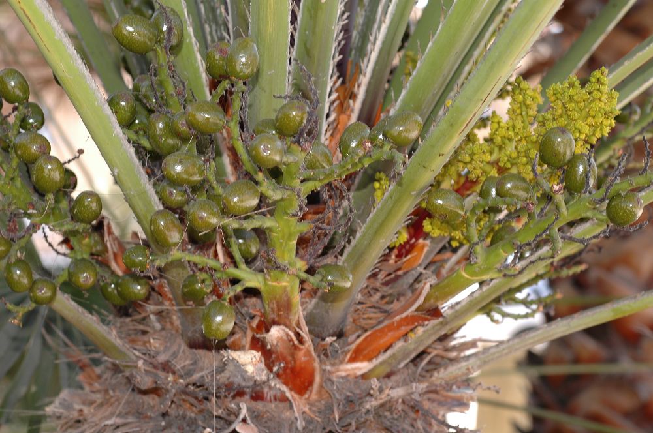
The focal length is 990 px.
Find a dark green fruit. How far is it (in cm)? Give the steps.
Pixel: (169, 26)
Endpoints: (160, 7), (178, 53)
Size in pixels = √((178 - 160)² + (53 - 7)²) = 49 px
Actual size ≈ 1.9 cm
Depth = focal length × actual size / size in pixels = 990 × 1.9 / 49 = 38.4 cm
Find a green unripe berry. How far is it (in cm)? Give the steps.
Pixel: (135, 33)
Endpoints: (115, 21), (153, 45)
Size in pixels = √((153 - 115)² + (45 - 21)²) = 45 px
Actual size ≈ 1.7 cm
Depth = focal length × actual size / size in pixels = 990 × 1.7 / 45 = 37.4 cm
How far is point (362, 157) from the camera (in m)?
0.363
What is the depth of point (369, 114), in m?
0.494
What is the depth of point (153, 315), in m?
0.489
